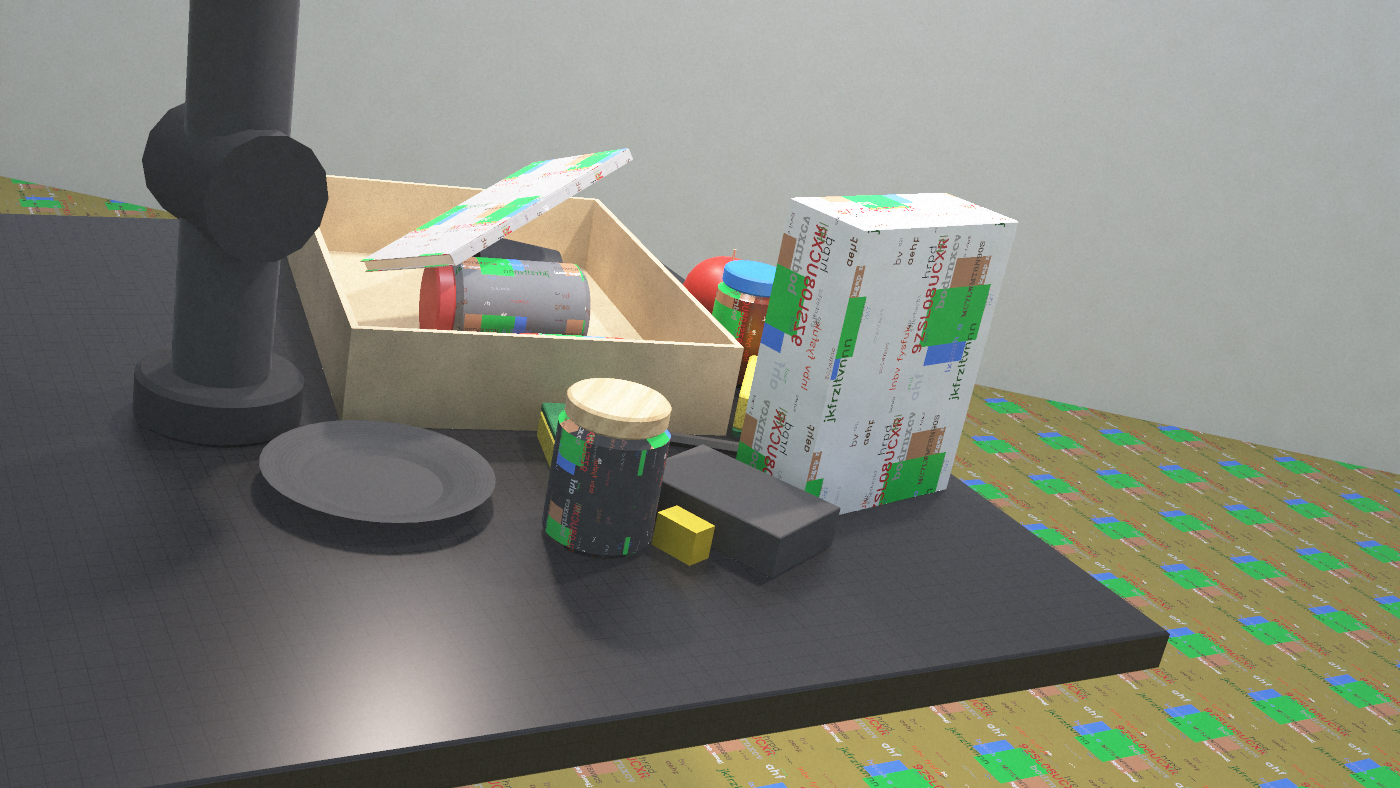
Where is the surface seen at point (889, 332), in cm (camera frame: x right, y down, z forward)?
(13.1, -4.3, 102.7)

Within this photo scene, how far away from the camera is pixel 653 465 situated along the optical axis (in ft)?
3.052

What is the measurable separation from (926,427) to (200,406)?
513 mm

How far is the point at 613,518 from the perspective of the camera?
93.0 cm

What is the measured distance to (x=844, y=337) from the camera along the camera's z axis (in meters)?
0.996

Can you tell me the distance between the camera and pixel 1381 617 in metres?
2.810

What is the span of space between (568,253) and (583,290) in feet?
0.937

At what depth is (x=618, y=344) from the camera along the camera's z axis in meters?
1.109

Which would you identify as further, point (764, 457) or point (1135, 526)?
point (1135, 526)

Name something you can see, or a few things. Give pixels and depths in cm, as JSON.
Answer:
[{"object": "book", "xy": [495, 212], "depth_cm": 121.9}, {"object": "block", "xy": [683, 535], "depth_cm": 95.9}]

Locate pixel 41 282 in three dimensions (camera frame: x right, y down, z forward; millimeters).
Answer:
(-537, -91, 1208)

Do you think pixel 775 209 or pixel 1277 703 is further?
pixel 775 209

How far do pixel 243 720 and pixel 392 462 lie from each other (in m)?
0.307

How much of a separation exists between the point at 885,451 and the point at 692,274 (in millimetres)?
353

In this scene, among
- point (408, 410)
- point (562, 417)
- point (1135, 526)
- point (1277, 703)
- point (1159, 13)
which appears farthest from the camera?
point (1159, 13)

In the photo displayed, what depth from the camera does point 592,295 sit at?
1431 mm

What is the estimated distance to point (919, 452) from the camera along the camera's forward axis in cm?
111.0

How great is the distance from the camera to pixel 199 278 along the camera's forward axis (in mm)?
969
